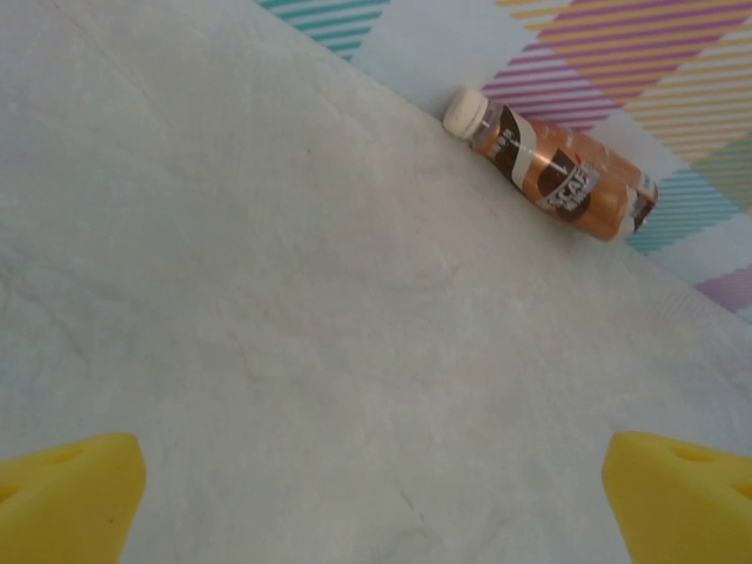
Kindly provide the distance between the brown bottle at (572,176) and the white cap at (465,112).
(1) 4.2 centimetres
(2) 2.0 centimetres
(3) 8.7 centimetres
(3) 8.7 centimetres
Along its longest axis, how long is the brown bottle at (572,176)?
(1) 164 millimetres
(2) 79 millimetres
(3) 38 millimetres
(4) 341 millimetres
(1) 164 millimetres
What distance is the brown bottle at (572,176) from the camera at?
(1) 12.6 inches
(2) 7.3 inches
(1) 12.6 inches
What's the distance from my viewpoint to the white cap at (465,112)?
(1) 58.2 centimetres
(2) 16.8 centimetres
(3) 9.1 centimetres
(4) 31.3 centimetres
(4) 31.3 centimetres
